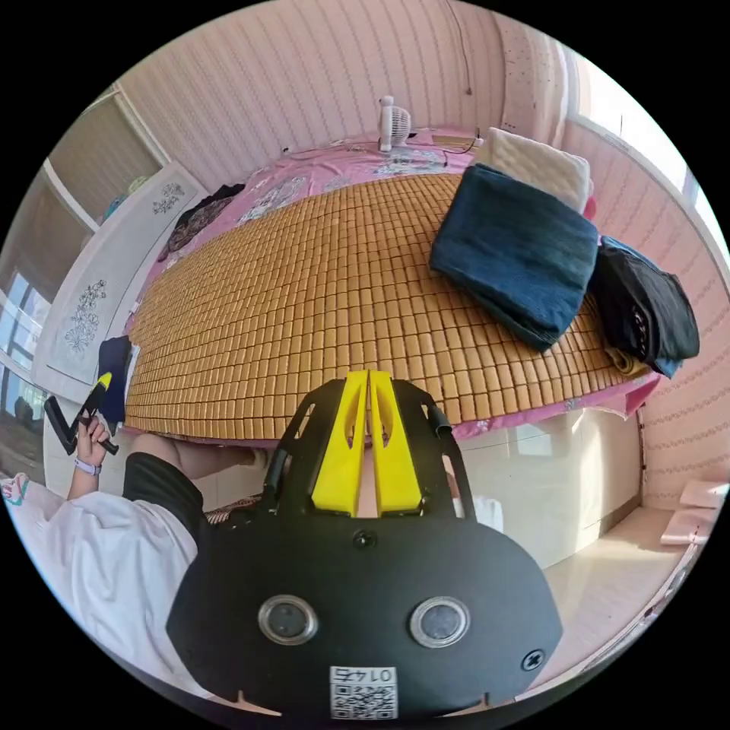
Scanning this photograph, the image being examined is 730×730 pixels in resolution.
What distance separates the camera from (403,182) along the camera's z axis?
1.761 feet

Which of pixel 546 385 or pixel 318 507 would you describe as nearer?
pixel 318 507

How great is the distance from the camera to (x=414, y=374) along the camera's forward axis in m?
0.321

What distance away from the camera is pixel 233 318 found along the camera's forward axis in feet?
1.480

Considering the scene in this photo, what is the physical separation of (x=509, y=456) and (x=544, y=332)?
0.675 m

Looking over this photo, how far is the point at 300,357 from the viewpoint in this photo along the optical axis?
0.374 m

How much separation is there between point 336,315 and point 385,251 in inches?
7.55

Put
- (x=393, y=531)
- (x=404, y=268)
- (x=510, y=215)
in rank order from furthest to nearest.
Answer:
(x=404, y=268) → (x=510, y=215) → (x=393, y=531)

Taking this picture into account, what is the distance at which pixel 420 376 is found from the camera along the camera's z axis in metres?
0.318

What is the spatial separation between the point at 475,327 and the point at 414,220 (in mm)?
334

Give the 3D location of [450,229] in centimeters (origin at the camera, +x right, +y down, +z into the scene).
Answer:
(14.7, -24.9, 30.8)

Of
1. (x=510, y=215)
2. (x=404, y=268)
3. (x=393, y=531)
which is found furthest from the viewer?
(x=404, y=268)

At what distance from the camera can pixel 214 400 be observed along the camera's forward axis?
1.256 ft

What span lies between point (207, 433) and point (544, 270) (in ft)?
2.310

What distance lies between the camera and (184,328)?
0.498 m

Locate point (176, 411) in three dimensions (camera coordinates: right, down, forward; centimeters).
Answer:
(-47.0, 9.6, 40.2)

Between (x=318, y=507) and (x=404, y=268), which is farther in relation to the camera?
(x=404, y=268)

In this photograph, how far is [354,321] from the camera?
0.374 metres

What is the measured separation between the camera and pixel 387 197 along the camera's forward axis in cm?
51.2

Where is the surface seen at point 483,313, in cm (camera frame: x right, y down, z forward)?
(20.4, -10.2, 33.2)

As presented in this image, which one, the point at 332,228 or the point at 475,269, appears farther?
the point at 332,228

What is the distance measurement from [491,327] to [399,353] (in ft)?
0.547

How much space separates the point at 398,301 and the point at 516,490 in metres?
0.871
